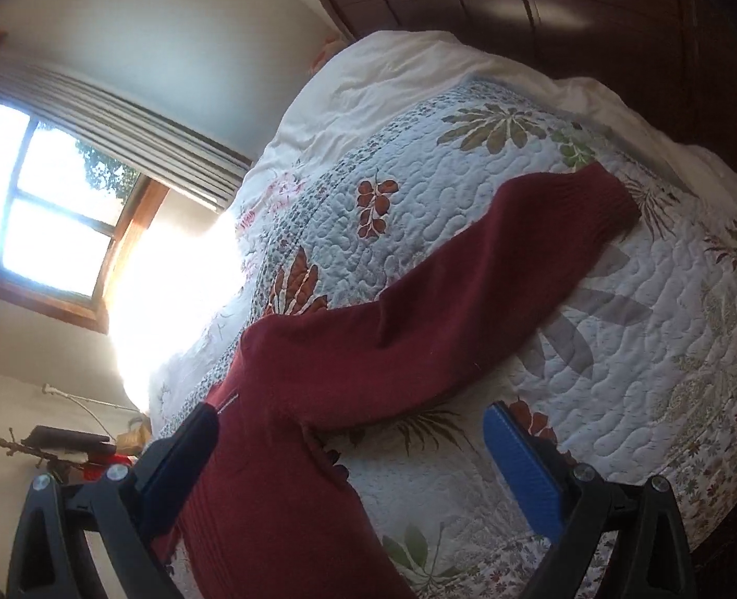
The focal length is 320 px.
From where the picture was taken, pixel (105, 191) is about 143 centimeters away.
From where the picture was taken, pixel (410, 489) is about 29 centimeters away.
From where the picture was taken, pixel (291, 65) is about 141 centimeters away.
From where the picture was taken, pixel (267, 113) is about 154 centimeters away.
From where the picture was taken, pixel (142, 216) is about 159 centimeters away.
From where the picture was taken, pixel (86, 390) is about 198 centimeters away.
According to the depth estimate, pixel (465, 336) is 27 centimeters from the camera.
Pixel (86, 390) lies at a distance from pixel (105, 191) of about 186 centimeters.
